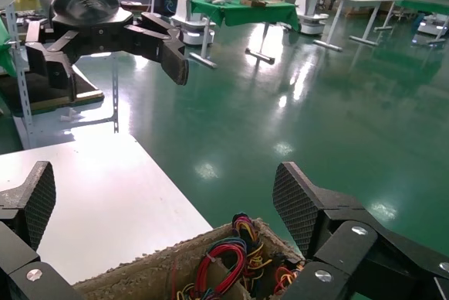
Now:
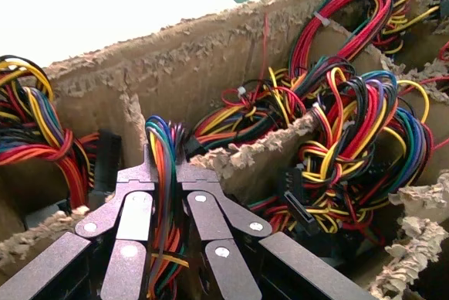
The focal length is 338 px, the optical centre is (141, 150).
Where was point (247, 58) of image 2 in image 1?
[165, 281]
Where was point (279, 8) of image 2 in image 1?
[183, 252]
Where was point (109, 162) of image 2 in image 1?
out of view
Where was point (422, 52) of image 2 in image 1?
[272, 281]
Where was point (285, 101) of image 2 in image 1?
out of view
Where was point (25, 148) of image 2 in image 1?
out of view
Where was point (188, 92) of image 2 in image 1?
out of view
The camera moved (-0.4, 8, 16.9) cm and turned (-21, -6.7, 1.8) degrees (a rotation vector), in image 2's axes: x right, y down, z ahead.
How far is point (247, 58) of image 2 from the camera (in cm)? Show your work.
Same point in image 1: (165, 281)
Lens distortion: small
With the camera's turn undone = (165, 281) rotated by (21, 6.7, -1.8) degrees = (205, 151)
Shift in y = 151 − 58 = 93 px
Pixels from centre = 151 − 150 = 1 px
Depth = (focal length × move down − pixels from centre × move ahead) / shift = (338 × 8 − 1 × 16.9) / 93 = (2704 − 16.9) / 93 = 2687.1 / 93 = 28.9 cm
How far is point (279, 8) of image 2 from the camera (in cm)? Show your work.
Same point in image 1: (183, 252)
Lens distortion: small
With the camera's turn undone = (183, 252) rotated by (21, 6.7, -1.8) degrees = (223, 124)
Shift in y = 124 − 8 = 116 px
Pixels from centre = 124 − 150 = -26 px
Depth = (focal length × move down − pixels from centre × move ahead) / shift = (338 × 8 − (-26) × 16.9) / 116 = (2704 − (-439.4)) / 116 = 3143.4 / 116 = 27.1 cm
